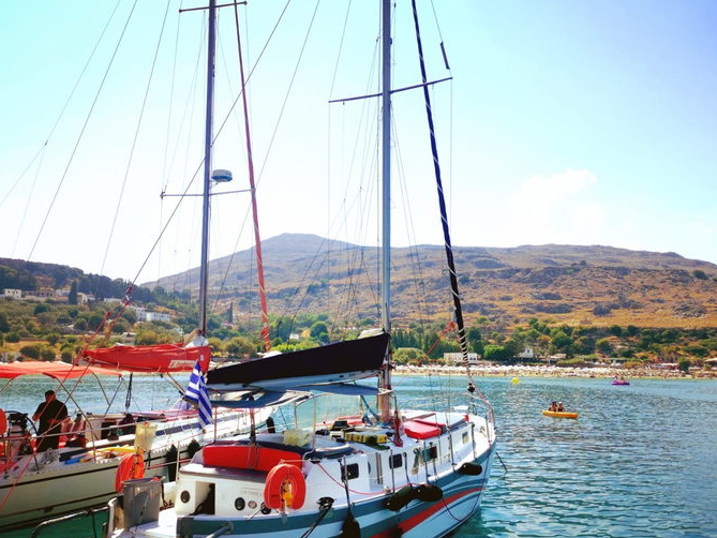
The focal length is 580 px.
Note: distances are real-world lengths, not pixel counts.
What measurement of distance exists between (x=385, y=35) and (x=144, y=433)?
14.2 meters

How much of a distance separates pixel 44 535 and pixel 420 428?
1085cm

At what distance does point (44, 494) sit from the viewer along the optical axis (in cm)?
1624

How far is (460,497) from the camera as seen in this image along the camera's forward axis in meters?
15.9

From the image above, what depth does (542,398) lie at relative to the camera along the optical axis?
7314 cm

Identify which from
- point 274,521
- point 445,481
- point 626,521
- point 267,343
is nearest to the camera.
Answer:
point 274,521

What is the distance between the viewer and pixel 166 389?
79.5m

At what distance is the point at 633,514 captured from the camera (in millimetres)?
19874

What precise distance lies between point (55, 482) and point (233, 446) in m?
8.00

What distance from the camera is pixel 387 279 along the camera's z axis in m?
16.7

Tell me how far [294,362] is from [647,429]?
39685mm

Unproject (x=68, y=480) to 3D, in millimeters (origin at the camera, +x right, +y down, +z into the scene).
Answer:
(-8280, 6037, 16724)

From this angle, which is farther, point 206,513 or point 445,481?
point 445,481

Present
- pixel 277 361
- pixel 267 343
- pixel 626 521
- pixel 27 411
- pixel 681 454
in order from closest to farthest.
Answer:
pixel 277 361
pixel 626 521
pixel 267 343
pixel 681 454
pixel 27 411

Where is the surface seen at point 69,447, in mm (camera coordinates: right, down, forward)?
(-8892, 5486, 18027)

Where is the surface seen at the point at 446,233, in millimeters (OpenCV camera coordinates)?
(2907, -1185, 19284)

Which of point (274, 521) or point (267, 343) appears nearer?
point (274, 521)

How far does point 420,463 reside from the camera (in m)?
14.5

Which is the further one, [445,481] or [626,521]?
[626,521]

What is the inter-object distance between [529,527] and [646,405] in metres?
54.5

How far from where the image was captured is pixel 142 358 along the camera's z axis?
61.7 feet

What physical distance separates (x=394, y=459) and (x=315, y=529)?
9.91ft

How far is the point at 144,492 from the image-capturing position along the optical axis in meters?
11.0
